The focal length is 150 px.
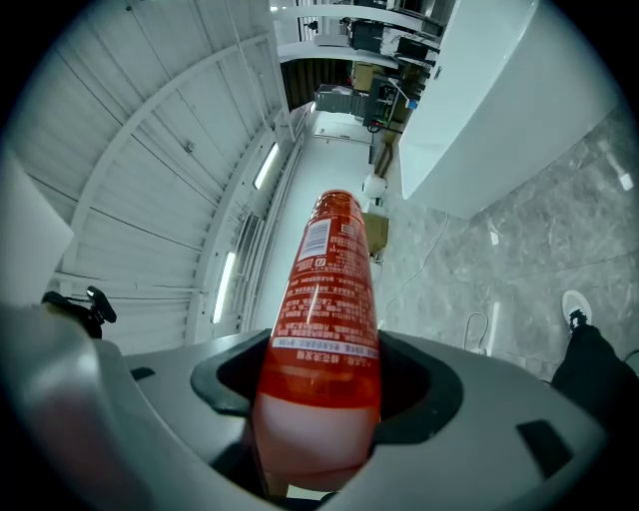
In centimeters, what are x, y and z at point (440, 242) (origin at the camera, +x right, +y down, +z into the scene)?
(112.6, -13.9, 120.6)

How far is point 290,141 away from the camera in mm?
3586

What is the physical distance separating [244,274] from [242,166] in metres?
2.039

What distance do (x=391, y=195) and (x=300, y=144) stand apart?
10.119 feet

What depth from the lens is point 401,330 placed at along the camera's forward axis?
1555 mm

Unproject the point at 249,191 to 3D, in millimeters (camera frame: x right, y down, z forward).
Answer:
(-1468, -1331, 2742)

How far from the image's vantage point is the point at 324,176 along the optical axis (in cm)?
393.9

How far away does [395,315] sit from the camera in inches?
71.13

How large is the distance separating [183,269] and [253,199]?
1890 mm

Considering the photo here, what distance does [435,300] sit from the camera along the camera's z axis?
1.131 meters

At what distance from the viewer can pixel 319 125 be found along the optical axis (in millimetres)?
4329

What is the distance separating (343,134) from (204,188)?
473.0 cm

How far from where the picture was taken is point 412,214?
1839 mm

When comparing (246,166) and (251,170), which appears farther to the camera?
(251,170)

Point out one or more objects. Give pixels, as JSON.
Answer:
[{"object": "bottle", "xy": [326, 328]}]

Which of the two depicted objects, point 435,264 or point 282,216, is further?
point 282,216

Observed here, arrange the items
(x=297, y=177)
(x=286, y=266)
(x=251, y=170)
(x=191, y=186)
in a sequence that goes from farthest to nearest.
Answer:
(x=297, y=177), (x=286, y=266), (x=251, y=170), (x=191, y=186)

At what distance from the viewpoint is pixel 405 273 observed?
179.4cm
